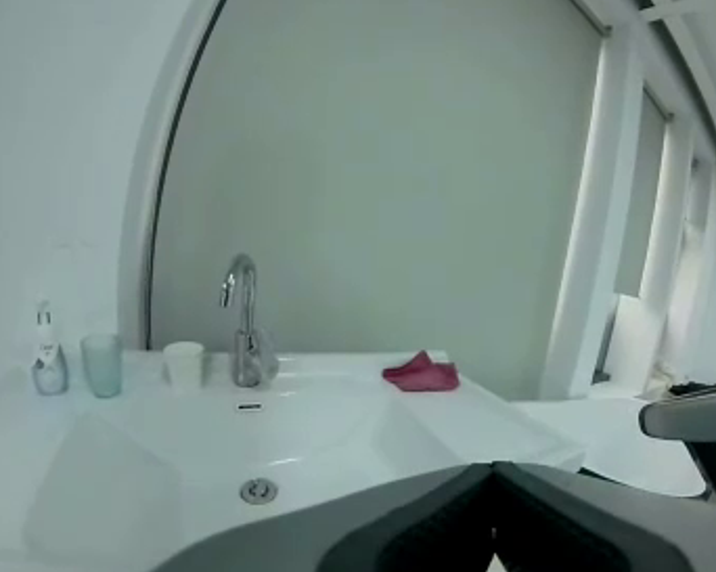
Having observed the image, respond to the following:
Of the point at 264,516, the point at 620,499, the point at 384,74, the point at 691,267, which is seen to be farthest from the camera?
the point at 691,267

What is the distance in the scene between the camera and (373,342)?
0.995m

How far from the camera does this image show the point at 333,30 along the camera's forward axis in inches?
31.26

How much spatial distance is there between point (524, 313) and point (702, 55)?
2243 mm

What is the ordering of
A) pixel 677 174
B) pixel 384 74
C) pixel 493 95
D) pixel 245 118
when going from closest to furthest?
pixel 245 118 < pixel 384 74 < pixel 493 95 < pixel 677 174

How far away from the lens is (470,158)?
3.302 feet

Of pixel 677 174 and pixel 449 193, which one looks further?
pixel 677 174

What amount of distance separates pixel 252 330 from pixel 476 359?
0.864 m

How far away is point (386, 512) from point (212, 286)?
32.95 inches

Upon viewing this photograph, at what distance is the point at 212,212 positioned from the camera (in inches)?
31.36

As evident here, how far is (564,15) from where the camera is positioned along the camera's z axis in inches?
40.51

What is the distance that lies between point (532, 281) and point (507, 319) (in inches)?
8.38

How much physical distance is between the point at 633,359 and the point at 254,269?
241.1 centimetres

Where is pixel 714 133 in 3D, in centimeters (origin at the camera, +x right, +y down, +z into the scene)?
(301.8, -155.1, 148.5)

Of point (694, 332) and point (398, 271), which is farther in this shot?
point (694, 332)

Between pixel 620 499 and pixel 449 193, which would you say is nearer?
pixel 620 499

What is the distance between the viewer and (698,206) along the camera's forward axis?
1.693m

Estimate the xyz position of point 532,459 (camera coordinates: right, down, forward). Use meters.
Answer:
(0.265, 0.292, 0.417)

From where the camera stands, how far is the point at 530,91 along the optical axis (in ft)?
3.419

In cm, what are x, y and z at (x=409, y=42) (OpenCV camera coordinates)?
(9.9, -75.3, 86.3)

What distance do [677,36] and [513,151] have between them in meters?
1.453

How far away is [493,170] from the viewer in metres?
1.047

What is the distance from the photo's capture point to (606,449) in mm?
836
